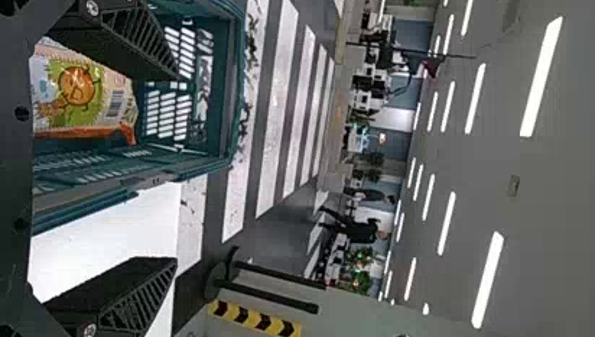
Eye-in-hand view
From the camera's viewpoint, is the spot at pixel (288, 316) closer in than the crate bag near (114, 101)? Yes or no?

No

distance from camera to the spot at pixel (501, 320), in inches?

It's 130.0 in away.

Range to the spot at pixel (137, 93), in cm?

I'd say 45.1 cm.

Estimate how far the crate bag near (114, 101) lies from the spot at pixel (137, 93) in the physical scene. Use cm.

Estimated: 12.8 cm.

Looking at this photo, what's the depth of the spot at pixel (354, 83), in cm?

That's 903.7 cm.

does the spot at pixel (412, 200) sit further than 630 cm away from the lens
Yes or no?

Yes

